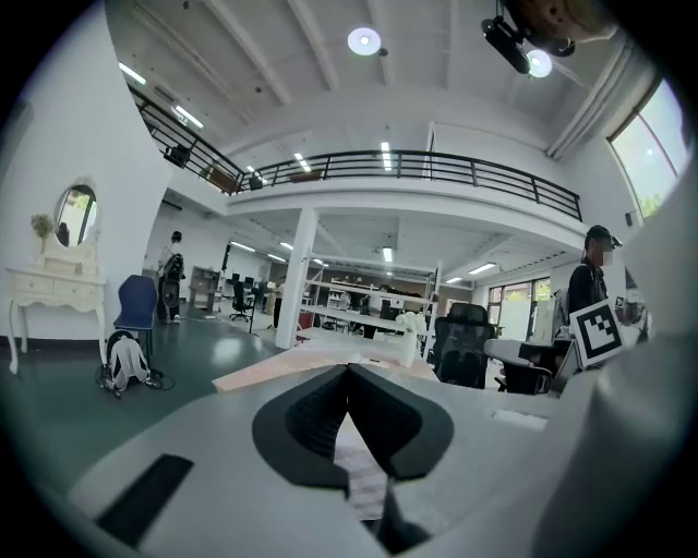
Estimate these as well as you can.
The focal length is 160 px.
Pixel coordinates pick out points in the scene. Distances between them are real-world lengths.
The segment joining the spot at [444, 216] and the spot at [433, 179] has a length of 2.8 feet.
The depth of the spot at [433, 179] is 7.4 feet.
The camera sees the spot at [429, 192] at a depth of 6.5 feet.
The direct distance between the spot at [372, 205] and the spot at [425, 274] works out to 4.3 feet.
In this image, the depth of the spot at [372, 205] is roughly 7.3 feet.
